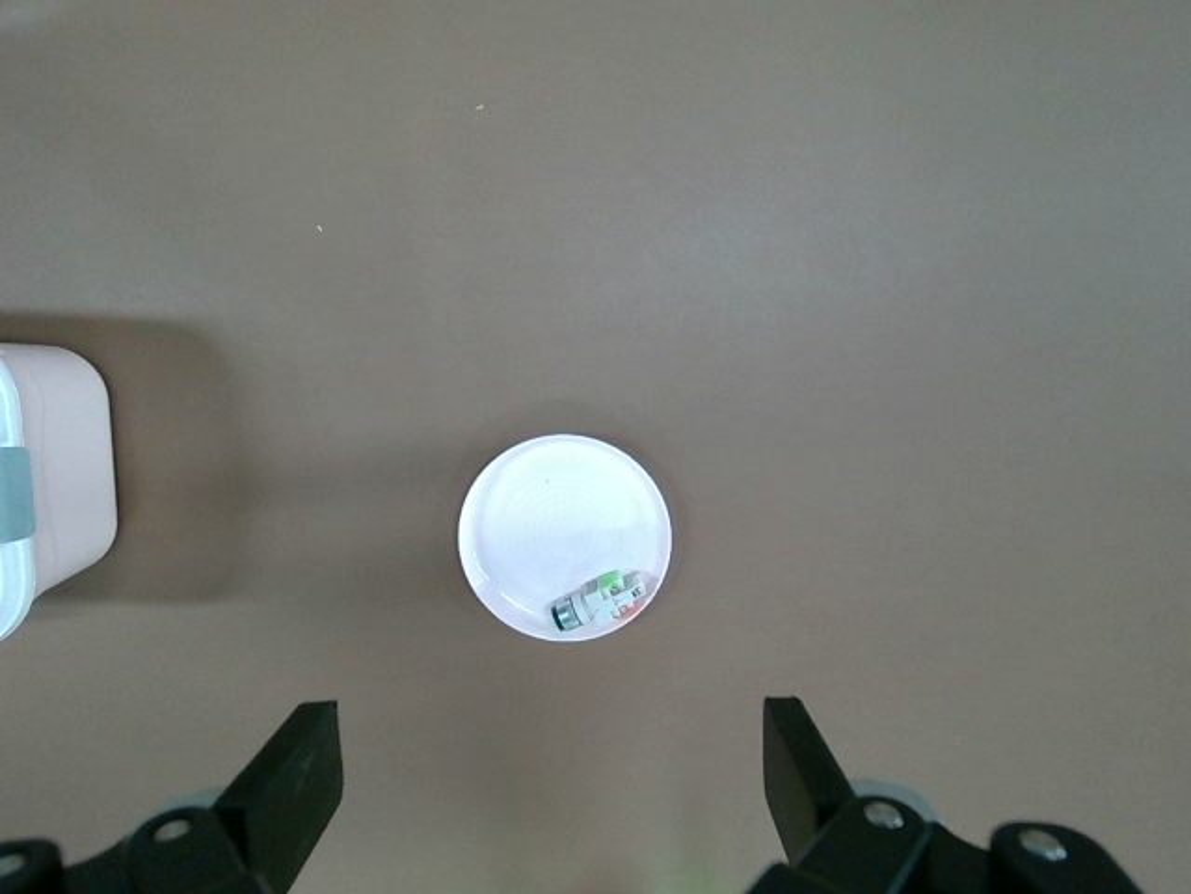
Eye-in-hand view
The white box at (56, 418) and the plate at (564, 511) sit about forty centimetres from each other.
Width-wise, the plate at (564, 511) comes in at eighteen centimetres.
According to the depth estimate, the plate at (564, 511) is sixty-three centimetres from the camera.
